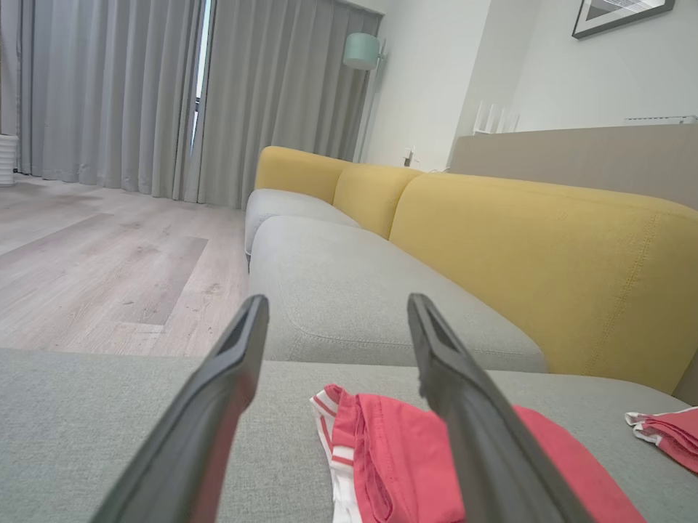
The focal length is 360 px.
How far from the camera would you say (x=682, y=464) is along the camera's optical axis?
0.342 metres

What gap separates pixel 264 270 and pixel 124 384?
633 millimetres

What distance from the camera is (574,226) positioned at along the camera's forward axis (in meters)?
0.776

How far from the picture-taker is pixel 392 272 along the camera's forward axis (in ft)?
2.910

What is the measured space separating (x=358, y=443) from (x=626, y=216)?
0.731 m

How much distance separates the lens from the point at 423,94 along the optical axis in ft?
7.531

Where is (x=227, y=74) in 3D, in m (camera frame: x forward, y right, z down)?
(3.196, -1.096, -1.685)

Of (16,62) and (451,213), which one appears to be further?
(16,62)

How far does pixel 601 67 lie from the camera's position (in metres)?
1.424

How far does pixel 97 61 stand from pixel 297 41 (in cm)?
171.6

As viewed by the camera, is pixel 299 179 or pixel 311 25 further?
pixel 311 25

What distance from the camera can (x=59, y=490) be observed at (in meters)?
0.187

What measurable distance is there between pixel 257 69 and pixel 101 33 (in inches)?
50.71

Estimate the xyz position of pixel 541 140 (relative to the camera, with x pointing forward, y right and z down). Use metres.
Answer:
(1.318, 0.695, -0.438)

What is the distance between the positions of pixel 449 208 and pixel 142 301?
113.2 cm

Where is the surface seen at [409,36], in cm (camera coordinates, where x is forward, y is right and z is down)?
(266.9, 44.4, -165.5)

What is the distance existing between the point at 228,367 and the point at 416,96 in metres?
2.620

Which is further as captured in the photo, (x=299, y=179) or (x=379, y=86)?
(x=379, y=86)

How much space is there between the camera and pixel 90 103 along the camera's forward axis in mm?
2952

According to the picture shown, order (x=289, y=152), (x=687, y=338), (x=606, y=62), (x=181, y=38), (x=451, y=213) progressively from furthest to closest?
(x=181, y=38) > (x=289, y=152) > (x=606, y=62) > (x=451, y=213) > (x=687, y=338)

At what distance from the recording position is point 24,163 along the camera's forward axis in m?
2.908

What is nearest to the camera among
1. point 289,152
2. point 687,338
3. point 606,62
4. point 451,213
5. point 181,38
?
point 687,338

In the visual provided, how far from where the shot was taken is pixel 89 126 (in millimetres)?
2995
